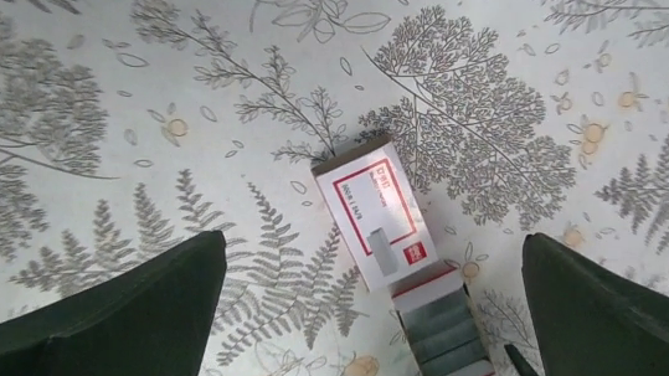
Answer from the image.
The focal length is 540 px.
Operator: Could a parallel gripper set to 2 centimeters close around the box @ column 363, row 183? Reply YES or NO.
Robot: NO
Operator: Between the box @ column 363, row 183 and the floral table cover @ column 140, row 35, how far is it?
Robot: 11.0 centimeters
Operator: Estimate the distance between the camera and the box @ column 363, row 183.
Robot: 24.1 centimeters
